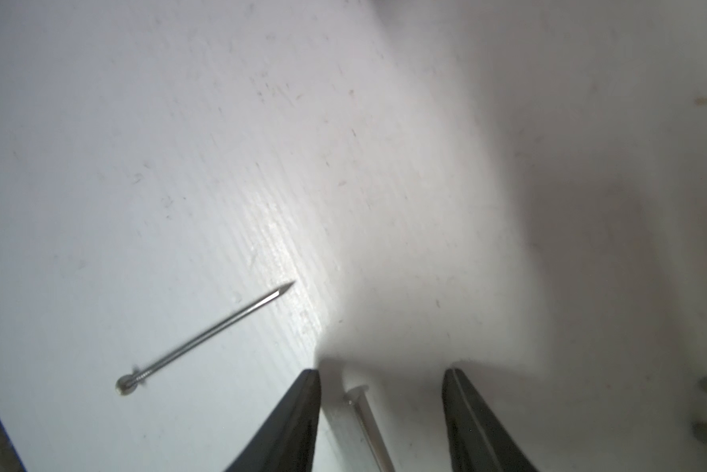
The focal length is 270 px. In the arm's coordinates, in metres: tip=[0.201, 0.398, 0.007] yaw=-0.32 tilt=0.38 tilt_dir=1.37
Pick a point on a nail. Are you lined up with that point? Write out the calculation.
Nail: at (366, 420)
Where the gripper would land: (381, 383)
Offset right in the picture ~ -0.005 m
Offset up in the picture ~ -0.010 m
Picture right, in the arm's axes = (cos(yaw), sin(yaw)) = (cos(-0.32), sin(-0.32)) = (0.949, -0.315)
Picture up, in the arm's axes = (-sin(yaw), cos(yaw)) = (0.315, 0.949)
Move = offset right * picture right + offset up * picture up = -0.005 * (0.949, -0.315) + (-0.010) * (0.315, 0.949) = (-0.008, -0.008) m
Target = tip + move = (0.201, 0.398) + (-0.008, -0.008) = (0.193, 0.390) m
Distance to move = sqrt((-0.008)**2 + (-0.008)**2) = 0.011 m
Lined up (within 0.02 m)? 0.011 < 0.02, so yes
